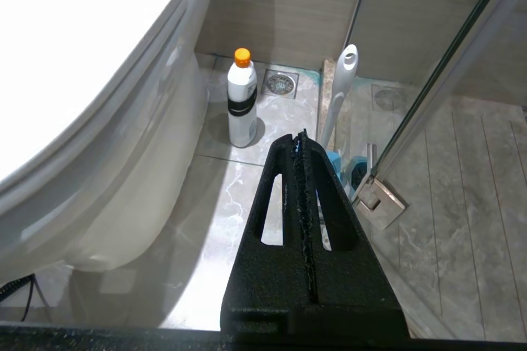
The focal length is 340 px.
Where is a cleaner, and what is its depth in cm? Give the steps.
Location: (241, 88)
Endpoints: (227, 97), (256, 97)
Size in the image = 256 - 227 = 29 px
Physical size ≈ 6.1 cm
Depth = focal length * physical size / size in the image = 340 * 6.1 / 29 = 71.5 cm
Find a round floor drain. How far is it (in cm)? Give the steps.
Location: (280, 85)
Endpoints: (266, 81), (294, 87)
Size in the image = sqrt((294 - 266)^2 + (87 - 81)^2) = 29 px
Physical size ≈ 8.0 cm
Depth = focal length * physical size / size in the image = 340 * 8.0 / 29 = 93.8 cm
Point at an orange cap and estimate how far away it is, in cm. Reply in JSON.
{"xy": [241, 56], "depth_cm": 64.2}
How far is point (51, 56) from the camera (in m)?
0.390
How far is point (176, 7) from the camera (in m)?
0.485
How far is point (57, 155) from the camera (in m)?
0.329
